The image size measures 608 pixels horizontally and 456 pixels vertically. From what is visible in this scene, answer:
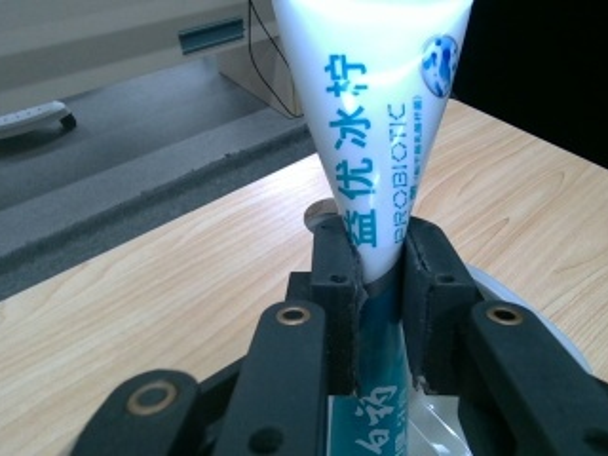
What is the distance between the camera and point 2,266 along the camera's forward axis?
3.763 feet

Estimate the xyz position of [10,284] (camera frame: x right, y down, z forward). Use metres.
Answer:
(-0.755, 0.145, 1.105)

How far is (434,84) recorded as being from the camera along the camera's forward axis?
0.249 feet

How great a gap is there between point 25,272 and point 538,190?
123.0cm

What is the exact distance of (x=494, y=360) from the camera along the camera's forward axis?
0.06m

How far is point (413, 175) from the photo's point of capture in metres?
0.08

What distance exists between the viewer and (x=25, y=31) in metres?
1.01

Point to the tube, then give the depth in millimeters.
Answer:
(377, 124), 78 millimeters

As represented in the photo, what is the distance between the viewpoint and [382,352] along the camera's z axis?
0.09m

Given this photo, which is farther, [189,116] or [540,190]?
[189,116]

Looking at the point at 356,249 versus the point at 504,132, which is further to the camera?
the point at 504,132

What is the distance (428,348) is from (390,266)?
0.02 metres

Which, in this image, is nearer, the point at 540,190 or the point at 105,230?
the point at 540,190

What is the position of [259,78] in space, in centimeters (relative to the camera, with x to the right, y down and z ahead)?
(-17.8, -60.4, 167.7)

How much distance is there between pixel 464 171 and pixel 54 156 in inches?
60.50

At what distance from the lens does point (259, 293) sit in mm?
296

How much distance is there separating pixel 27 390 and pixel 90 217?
3.709 ft

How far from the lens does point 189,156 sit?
58.27 inches
